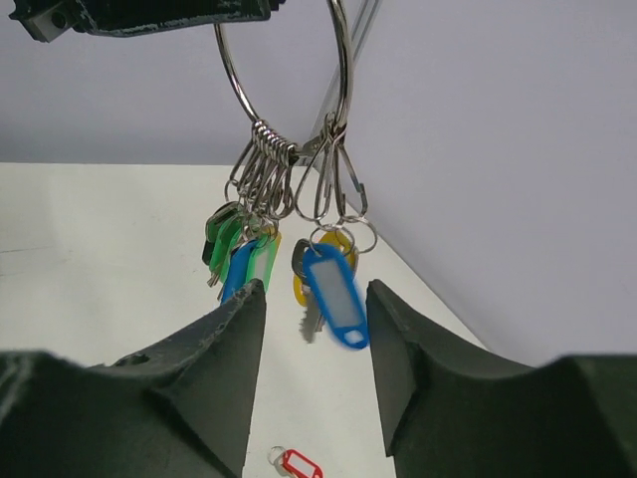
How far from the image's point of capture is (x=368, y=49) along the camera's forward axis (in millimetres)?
861

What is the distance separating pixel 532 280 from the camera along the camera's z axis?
2.114ft

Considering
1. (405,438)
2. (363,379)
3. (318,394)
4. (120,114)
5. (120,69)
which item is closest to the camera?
(405,438)

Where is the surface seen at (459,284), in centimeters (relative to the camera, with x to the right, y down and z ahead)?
(27.0, 8.2, 75.0)

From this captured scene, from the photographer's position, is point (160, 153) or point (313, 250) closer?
point (313, 250)

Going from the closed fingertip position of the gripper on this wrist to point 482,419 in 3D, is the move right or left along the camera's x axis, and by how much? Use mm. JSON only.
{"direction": "right", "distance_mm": 24}

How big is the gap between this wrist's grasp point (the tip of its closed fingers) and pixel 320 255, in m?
0.018

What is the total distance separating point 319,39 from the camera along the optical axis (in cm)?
84.3

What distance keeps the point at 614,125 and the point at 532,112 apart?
0.378 ft

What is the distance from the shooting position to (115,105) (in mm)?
702

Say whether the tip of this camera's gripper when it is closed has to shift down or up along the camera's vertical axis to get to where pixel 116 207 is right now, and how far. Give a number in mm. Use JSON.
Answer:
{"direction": "up", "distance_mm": 73}

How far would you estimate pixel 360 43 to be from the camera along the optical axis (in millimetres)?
877

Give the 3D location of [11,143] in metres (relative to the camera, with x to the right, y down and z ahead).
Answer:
(-0.524, -0.166, 0.651)

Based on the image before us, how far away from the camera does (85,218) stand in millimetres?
576

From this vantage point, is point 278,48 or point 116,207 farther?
point 278,48

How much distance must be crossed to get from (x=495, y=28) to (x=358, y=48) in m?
0.325

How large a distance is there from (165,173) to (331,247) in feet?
2.195

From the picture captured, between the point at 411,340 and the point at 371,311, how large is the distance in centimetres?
5.1

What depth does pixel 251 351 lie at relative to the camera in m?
0.117

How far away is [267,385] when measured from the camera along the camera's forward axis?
473mm

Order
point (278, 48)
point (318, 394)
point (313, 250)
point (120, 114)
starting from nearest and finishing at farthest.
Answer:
point (313, 250) < point (318, 394) < point (120, 114) < point (278, 48)

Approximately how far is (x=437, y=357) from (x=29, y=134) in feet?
2.650

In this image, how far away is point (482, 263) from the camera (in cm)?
70.9

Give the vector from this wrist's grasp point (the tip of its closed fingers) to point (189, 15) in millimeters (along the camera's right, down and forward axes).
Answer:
(-52, -110, 7)

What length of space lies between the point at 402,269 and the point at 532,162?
30.6 centimetres

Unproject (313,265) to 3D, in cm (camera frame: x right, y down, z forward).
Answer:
(-0.3, 1.0, 16.5)
